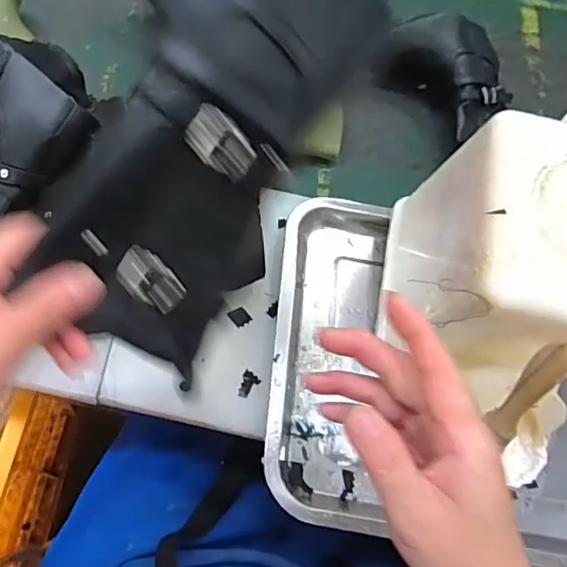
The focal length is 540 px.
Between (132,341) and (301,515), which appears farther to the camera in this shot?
(301,515)

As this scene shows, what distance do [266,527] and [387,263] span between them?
0.268 metres

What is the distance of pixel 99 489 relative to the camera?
48.3 centimetres

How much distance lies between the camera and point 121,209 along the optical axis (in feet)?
0.757

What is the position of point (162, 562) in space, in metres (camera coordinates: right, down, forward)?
(-0.096, 0.212, 0.396)

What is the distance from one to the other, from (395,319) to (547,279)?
0.528 ft

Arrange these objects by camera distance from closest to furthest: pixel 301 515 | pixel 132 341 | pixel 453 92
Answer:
1. pixel 132 341
2. pixel 301 515
3. pixel 453 92

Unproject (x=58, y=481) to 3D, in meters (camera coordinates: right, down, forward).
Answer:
(-0.367, 0.320, 0.806)

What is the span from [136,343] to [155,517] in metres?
0.288

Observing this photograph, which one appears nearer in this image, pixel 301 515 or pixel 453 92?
pixel 301 515

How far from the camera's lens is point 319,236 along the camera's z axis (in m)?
0.538

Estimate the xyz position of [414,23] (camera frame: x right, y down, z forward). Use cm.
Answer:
(13.6, -29.5, 65.3)

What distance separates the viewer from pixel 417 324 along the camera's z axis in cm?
26.0

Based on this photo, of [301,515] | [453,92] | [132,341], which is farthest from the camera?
[453,92]

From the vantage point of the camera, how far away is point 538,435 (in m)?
0.451

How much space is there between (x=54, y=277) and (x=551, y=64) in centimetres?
77.3

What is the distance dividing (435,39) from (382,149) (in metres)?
0.129

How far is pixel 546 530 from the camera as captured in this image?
491 millimetres

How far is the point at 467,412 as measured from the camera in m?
0.255

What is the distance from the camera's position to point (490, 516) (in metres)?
0.253

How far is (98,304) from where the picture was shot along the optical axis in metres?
0.239

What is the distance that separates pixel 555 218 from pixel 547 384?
0.350 feet
